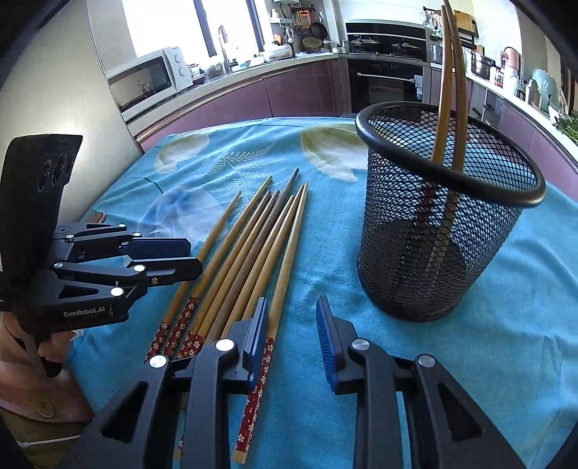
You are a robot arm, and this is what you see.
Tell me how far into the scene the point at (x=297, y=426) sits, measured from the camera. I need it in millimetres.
89 millimetres.

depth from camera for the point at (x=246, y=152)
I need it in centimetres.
I'd estimate 27.3 centimetres.

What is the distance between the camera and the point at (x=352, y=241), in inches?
Roughly 6.2 inches.

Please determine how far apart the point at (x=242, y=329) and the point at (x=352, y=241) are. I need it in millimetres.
About 102 millimetres apart.

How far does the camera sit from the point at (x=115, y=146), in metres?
About 0.366 metres.

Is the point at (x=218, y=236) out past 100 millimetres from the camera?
Yes

